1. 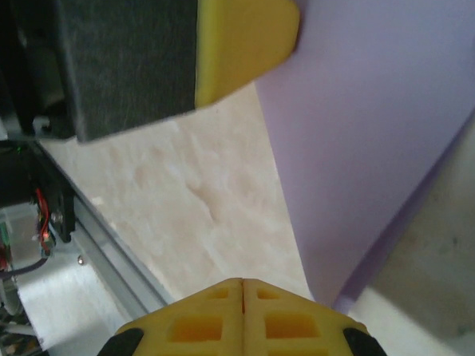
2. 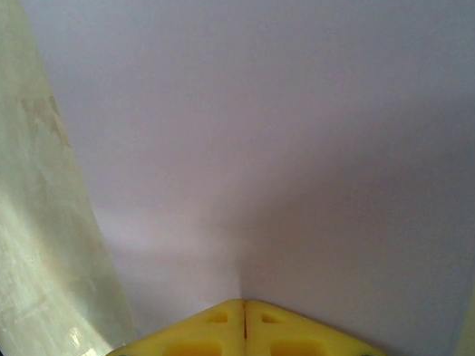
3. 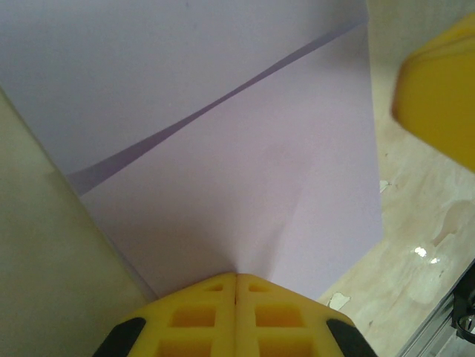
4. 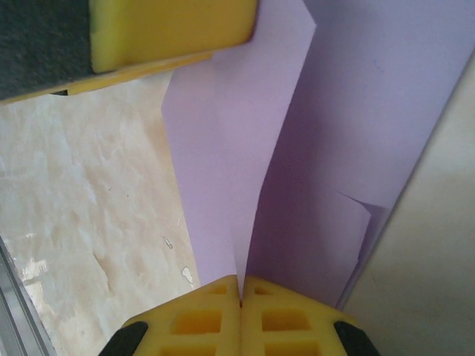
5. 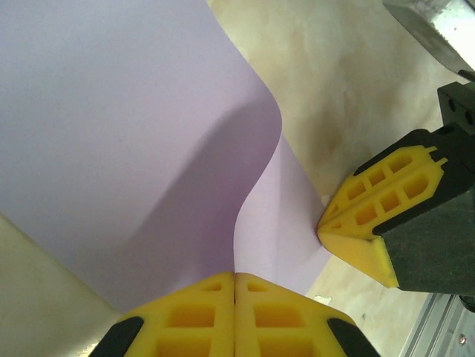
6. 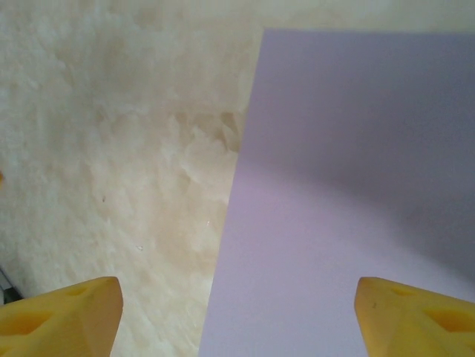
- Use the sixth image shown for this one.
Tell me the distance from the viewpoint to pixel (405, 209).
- 0.111 m.
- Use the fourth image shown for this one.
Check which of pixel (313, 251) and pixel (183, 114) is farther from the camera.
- Pixel (183, 114).
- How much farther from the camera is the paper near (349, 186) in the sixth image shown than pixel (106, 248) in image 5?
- 0.026 m.
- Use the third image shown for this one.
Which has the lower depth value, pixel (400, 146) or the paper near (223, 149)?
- The paper near (223, 149).
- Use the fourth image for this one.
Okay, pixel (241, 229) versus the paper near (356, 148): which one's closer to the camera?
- The paper near (356, 148).
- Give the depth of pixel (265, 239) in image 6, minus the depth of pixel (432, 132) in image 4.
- 0.082 m.
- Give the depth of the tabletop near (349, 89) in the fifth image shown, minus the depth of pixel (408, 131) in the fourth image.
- 0.095 m.
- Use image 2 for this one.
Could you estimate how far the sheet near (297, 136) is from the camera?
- 0.072 m.
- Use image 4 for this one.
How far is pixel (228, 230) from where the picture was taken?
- 0.103 m.
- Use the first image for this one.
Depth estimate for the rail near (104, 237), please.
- 0.263 m.
